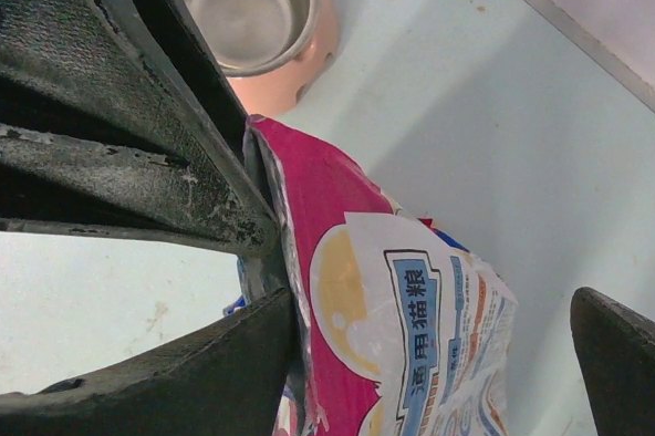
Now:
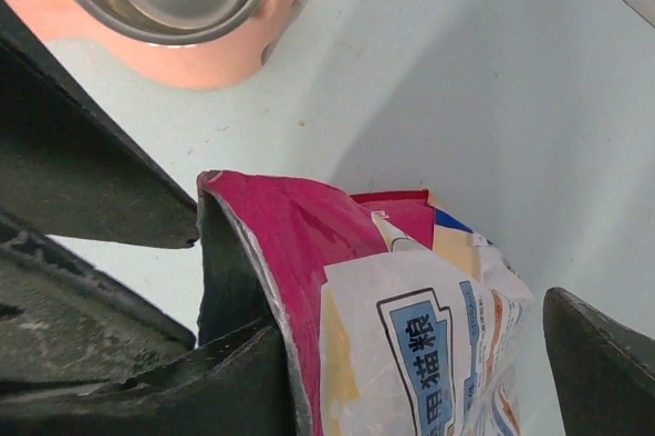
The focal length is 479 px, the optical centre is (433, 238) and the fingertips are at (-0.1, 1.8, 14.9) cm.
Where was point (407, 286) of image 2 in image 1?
[408, 244]
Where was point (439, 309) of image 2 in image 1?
[431, 269]
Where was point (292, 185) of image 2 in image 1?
[321, 146]
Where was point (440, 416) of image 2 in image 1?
[426, 359]
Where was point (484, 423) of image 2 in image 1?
[469, 417]
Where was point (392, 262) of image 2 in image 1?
[397, 223]
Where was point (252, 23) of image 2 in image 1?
[294, 65]
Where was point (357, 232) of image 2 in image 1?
[372, 197]
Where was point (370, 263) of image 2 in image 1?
[380, 218]
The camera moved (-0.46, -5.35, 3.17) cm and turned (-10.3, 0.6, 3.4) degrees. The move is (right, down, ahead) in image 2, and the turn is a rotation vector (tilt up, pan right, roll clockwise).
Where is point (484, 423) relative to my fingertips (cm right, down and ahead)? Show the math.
In image 1: (469, 417)
Lens distortion: small
With the camera's turn undone = (469, 417) rotated by (10.3, -0.6, -3.4) degrees = (470, 322)
Disparity in y = 322 - 423 = -101 px
Pixels from centre = 322 - 238 = 84 px
Depth = (focal length * move down - pixels from centre * move ahead) / disparity = (479 * (-5.35) - 84 * 3.17) / (-101) = (-2562.65 - 266.28) / (-101) = -2828.93 / (-101) = 28.0 cm
Right of the camera = (x - centre x) * depth / focal length = (484 - 433) * 28.0 / 479 = 3.0 cm
Down from the camera = (y - centre y) * depth / focal length = (423 - 238) * 28.0 / 479 = 10.8 cm
Offset = (right, down, depth) - fingertips = (3.0, 10.8, 28.0) - (-0.1, 1.8, 14.9) = (3.1, 9.0, 13.1) cm
Between the fingers? no
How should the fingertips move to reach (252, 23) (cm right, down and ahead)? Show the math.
In image 1: (294, 65)
Lens distortion: small
With the camera's turn undone = (294, 65) rotated by (10.3, -0.6, -3.4) degrees = (263, -31)
Disparity in y = -31 - 23 = -54 px
Pixels from centre = -31 - 238 = -269 px
Depth = (focal length * move down - pixels from centre * move ahead) / disparity = (479 * (-5.35) - (-269) * 3.17) / (-54) = (-2562.65 - (-852.73)) / (-54) = -1709.92 / (-54) = 31.7 cm
Right of the camera ~ -12.1 cm
Down from the camera ~ -14.4 cm
Offset = (right, down, depth) - fingertips = (-12.1, -14.4, 31.7) - (-0.1, 1.8, 14.9) = (-12.0, -16.2, 16.8) cm
Between the fingers? no
